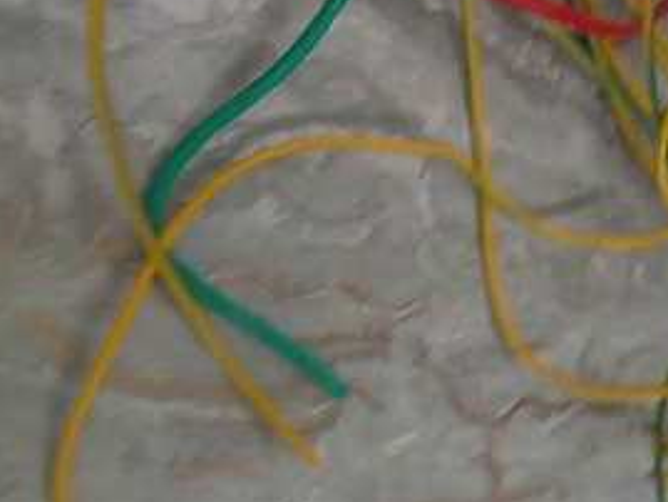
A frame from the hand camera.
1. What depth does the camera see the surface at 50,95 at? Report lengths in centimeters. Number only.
13.8
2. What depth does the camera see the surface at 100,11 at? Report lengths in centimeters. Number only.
14.4
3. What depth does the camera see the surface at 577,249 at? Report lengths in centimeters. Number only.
19.0
